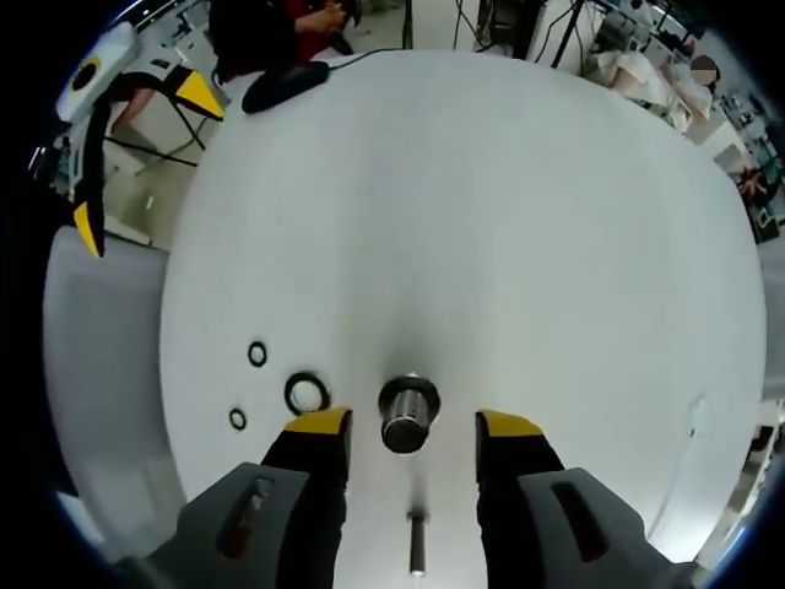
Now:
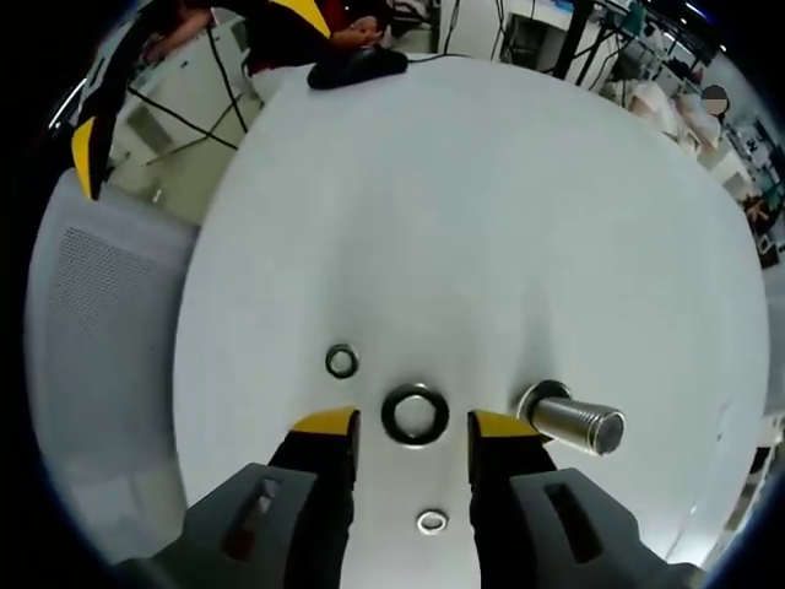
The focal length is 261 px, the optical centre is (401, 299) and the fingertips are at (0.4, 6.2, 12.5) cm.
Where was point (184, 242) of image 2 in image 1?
[160, 268]
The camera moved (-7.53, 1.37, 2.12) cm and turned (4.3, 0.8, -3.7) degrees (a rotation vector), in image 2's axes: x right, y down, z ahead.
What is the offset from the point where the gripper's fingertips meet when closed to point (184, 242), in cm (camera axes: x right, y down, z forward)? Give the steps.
Match in image 1: (160, 268)
Lens distortion: too large to triangulate
Depth ≈ 16.2 cm
Right of the camera ≈ -18.7 cm
Down from the camera ≈ -4.9 cm
Offset = (right, down, depth) - fingertips = (-18.7, -4.9, 16.2) - (0.4, 6.2, 12.5) = (-19.1, -11.1, 3.7) cm
Would closing now pinch that exact spot? no
